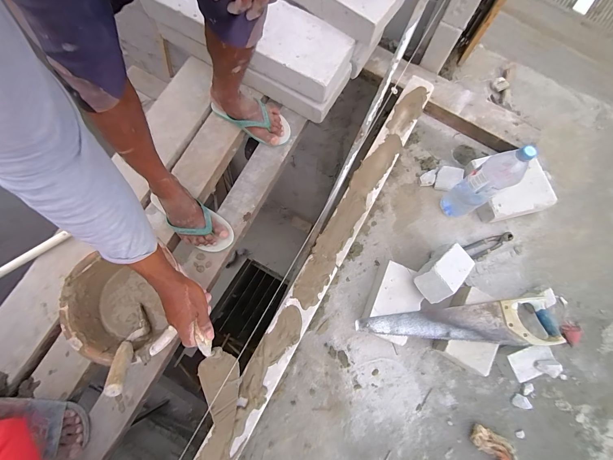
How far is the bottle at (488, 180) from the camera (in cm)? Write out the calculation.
Edge pixels: (440, 208), (536, 149)
Real span ≈ 30.0 cm
Span in pixels = √((536 - 440)² + (208 - 149)²) = 113 px
Focal length ≈ 290 px
Depth = focal length · real span / span in pixels = 290 · 30.0 / 113 = 77.0 cm
